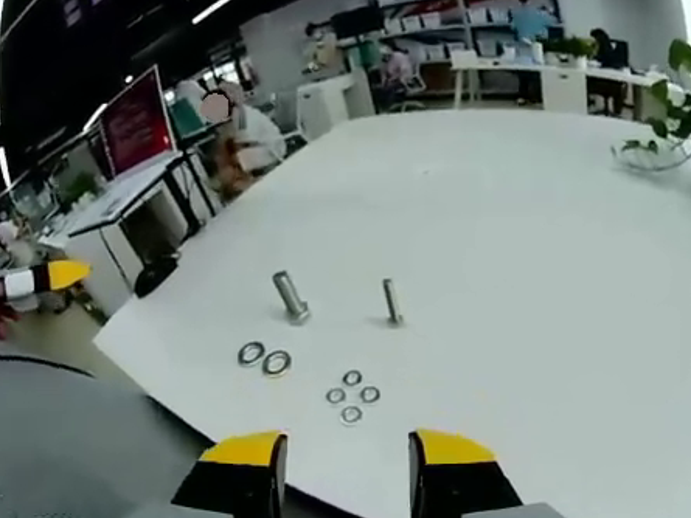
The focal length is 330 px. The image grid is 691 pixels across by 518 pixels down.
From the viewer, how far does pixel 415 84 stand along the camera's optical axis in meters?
4.12

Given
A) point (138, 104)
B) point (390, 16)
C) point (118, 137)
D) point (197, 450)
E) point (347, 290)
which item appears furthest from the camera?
point (390, 16)

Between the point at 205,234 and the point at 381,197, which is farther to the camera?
the point at 205,234

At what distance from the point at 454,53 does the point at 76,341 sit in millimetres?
3886

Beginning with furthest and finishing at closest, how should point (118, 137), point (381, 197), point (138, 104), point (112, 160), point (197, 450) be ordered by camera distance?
point (112, 160) > point (118, 137) > point (138, 104) > point (381, 197) > point (197, 450)

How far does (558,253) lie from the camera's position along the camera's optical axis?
1.189 ft

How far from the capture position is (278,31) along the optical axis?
4.56 m

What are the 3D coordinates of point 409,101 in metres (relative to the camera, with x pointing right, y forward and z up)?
(0.915, 4.267, 2.267)

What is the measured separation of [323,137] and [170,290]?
80.2cm

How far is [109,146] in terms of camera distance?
776mm

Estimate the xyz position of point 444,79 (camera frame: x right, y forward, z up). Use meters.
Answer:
(1.519, 4.334, 2.766)

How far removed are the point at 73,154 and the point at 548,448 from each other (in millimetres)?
6036

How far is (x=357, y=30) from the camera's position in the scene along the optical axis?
3.25 metres

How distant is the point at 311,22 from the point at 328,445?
6.11 metres

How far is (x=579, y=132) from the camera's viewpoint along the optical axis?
2.265ft

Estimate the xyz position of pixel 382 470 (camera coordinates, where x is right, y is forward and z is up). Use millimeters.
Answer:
(31, 221, -167)

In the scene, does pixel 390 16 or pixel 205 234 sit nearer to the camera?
pixel 205 234

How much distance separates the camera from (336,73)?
4.21 m

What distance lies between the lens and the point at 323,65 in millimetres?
4189

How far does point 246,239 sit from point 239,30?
5.60m

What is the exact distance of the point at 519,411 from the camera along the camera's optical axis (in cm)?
22.6

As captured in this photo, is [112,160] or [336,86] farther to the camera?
[336,86]

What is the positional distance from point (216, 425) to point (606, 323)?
16.78 inches
